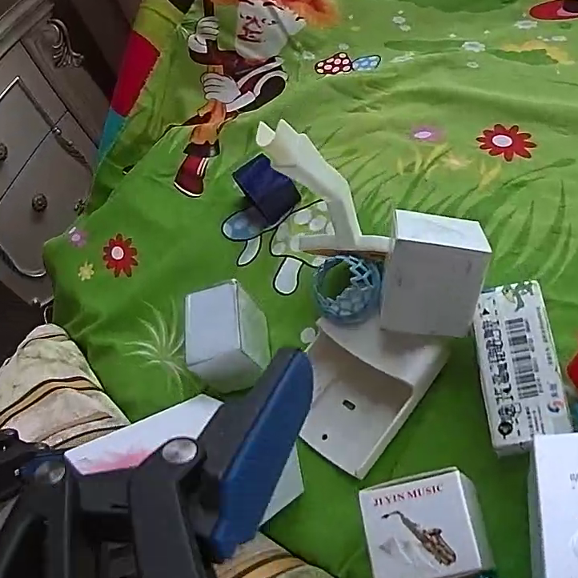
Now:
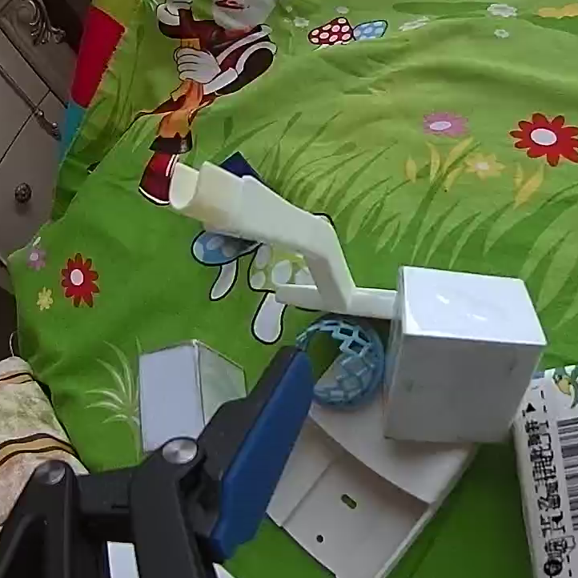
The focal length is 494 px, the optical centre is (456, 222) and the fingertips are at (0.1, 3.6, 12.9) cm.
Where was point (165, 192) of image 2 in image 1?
[198, 185]
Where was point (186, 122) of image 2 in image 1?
[214, 132]
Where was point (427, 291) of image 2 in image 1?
[413, 224]
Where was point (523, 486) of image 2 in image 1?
[481, 369]
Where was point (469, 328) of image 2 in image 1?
[441, 240]
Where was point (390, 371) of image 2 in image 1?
[384, 286]
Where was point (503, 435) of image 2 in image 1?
[466, 331]
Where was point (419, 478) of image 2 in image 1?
[404, 366]
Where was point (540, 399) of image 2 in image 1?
[493, 305]
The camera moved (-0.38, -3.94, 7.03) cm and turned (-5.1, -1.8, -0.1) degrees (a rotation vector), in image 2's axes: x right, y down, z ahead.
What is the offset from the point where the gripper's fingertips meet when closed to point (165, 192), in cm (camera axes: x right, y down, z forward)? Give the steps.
Same point in image 1: (198, 185)
Lens distortion: significant, but it mostly cancels in the depth
Without the rotation = (198, 185) rotated by (5.1, 1.8, 0.1) degrees = (215, 141)
Parallax in y = 141 - 192 = -51 px
Pixels from centre = 141 - 222 = -81 px
Depth = (focal length × move down - pixels from centre × move ahead) / parallax = (494 × (-3.94) - (-81) × 7.03) / (-51) = (-1946.36 - (-569.43)) / (-51) = -1376.93 / (-51) = 27.0 cm
Right of the camera ≈ -18.2 cm
Down from the camera ≈ -1.9 cm
From the fingertips = (right, down, depth) - fingertips = (-18.2, -1.9, 27.0) - (0.1, 3.6, 12.9) = (-18.3, -5.5, 14.1) cm
Between the fingers? no
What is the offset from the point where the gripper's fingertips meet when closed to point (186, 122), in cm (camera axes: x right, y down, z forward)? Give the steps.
Same point in image 1: (214, 132)
Lens distortion: too large to triangulate
Estimated depth ≈ 29.1 cm
Right of the camera ≈ -18.1 cm
Down from the camera ≈ -6.7 cm
From the fingertips = (right, down, depth) - fingertips = (-18.1, -6.7, 29.1) - (0.1, 3.6, 12.9) = (-18.2, -10.3, 16.2) cm
Between the fingers? no
